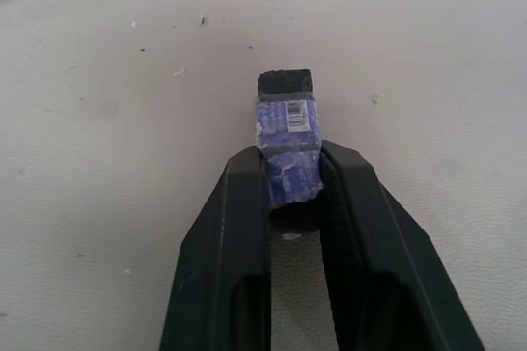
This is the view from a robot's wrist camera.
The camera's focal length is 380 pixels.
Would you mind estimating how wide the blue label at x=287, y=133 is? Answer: 1.2 centimeters
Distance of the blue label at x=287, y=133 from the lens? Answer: 8.9 centimeters
